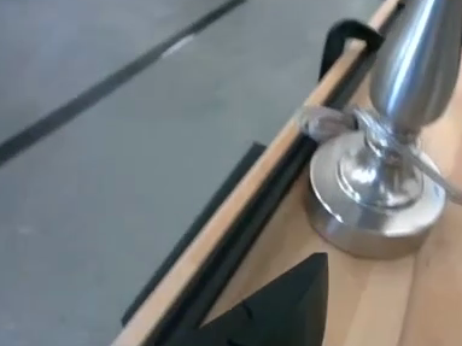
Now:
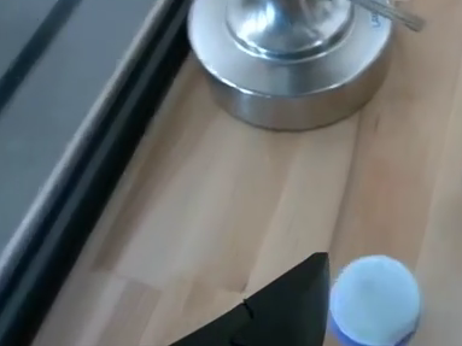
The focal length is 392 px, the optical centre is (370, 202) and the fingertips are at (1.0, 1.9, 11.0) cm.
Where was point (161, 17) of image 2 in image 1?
[294, 145]
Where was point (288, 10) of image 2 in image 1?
[385, 177]
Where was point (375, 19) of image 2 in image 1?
[432, 195]
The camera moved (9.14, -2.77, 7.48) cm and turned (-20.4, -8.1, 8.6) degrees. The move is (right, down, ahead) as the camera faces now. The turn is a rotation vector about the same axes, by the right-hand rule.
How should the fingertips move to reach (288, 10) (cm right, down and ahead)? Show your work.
In image 1: (385, 177)
Lens distortion: small
With the camera's turn undone = (385, 177) rotated by (20.4, 8.1, -8.6) degrees = (430, 19)
Disparity in x = 430 - 288 = 142 px
Pixels from centre = 430 - 370 = 60 px
Depth = (focal length * move right - pixels from centre * move ahead) / disparity = (392 * 9.14 - 60 * 7.48) / 142 = (3582.88 - 448.8) / 142 = 3134.08 / 142 = 22.1 cm
Right of the camera = (x - centre x) * depth / focal length = (288 - 370) * 22.1 / 392 = -4.6 cm
Down from the camera = (y - centre y) * depth / focal length = (10 - 202) * 22.1 / 392 = -10.8 cm
Offset = (right, down, depth) - fingertips = (-4.6, -10.8, 22.1) - (1.0, 1.9, 11.0) = (-5.6, -12.7, 11.1) cm
If I closed now, would that point be between the fingertips? no
